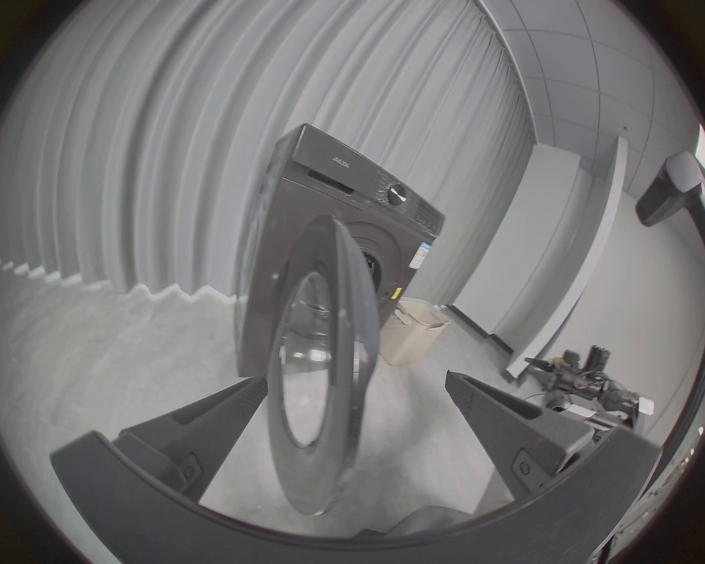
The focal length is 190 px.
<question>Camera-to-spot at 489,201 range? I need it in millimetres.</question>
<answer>1705</answer>
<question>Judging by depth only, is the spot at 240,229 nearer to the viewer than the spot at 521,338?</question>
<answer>yes</answer>
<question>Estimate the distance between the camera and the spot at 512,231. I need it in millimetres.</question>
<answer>2024</answer>
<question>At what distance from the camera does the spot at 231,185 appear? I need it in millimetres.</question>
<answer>698</answer>
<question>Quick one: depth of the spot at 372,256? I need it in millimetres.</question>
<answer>600</answer>
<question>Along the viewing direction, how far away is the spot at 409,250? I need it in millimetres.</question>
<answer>659</answer>
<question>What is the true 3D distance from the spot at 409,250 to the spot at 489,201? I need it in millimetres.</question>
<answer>1838</answer>
